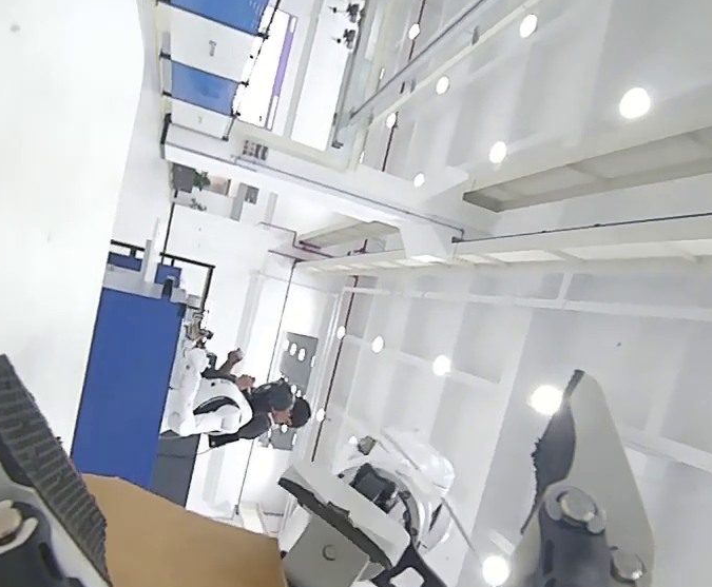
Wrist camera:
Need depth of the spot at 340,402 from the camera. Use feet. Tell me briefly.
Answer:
Roughly 32.2 ft from the viewpoint.
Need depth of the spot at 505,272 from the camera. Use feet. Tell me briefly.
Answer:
Roughly 28.9 ft from the viewpoint.
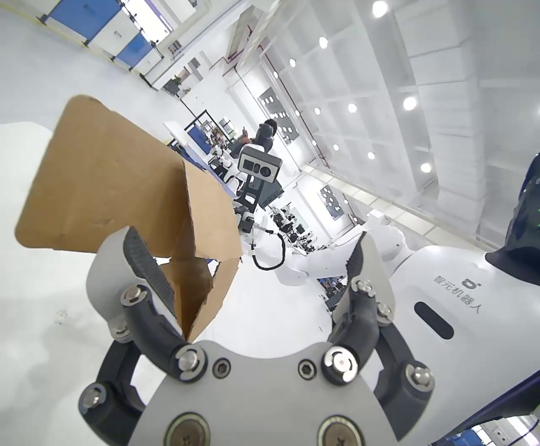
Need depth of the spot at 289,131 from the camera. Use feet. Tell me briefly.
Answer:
Roughly 29.1 ft from the viewpoint.
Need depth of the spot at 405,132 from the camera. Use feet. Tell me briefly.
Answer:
Roughly 22.2 ft from the viewpoint.
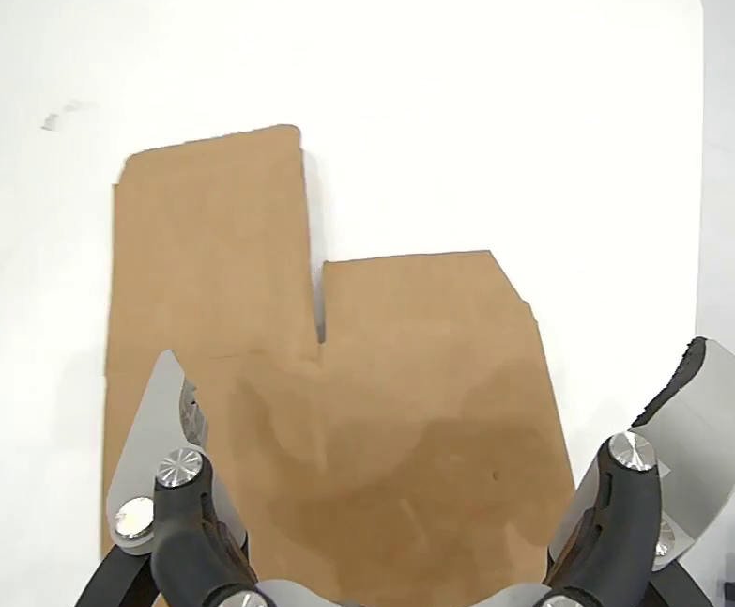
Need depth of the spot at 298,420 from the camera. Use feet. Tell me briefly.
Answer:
Roughly 0.6 ft from the viewpoint.
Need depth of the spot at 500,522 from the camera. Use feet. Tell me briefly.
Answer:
Roughly 0.5 ft from the viewpoint.
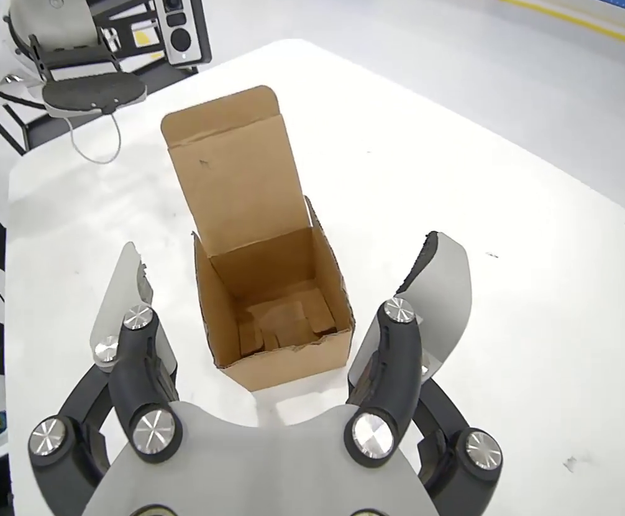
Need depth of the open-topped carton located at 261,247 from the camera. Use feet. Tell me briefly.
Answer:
Roughly 0.8 ft from the viewpoint.
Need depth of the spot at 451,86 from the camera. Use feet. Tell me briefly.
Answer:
Roughly 5.2 ft from the viewpoint.
